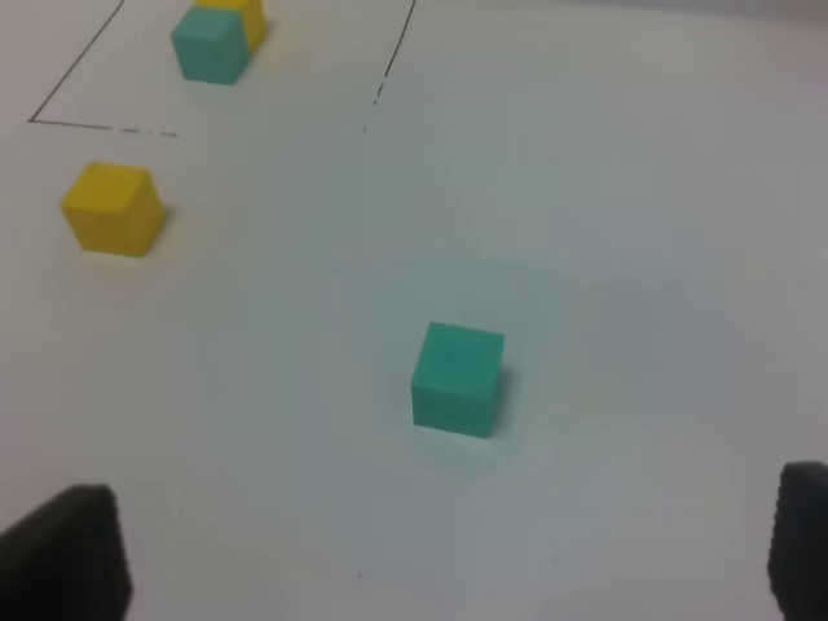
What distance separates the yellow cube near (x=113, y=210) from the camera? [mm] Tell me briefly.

About 479 millimeters from the camera.

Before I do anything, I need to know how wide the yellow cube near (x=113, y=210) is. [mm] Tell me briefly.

I'd say 63 millimeters.

